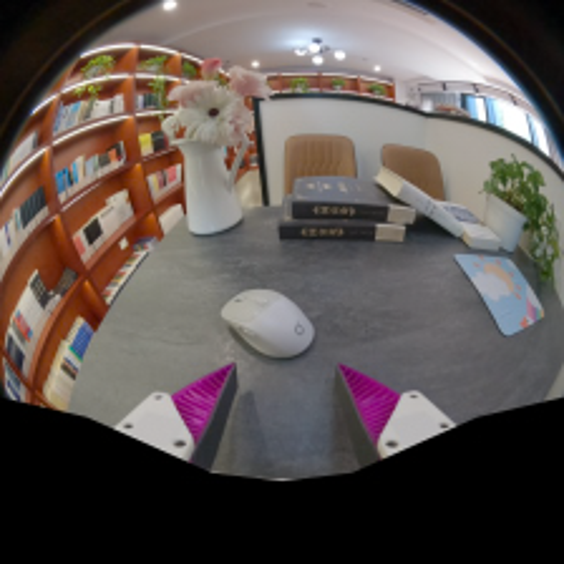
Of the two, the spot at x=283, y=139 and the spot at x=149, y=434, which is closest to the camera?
The spot at x=149, y=434.
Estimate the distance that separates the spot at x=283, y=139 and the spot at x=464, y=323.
About 1342mm.
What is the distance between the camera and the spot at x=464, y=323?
About 214mm.
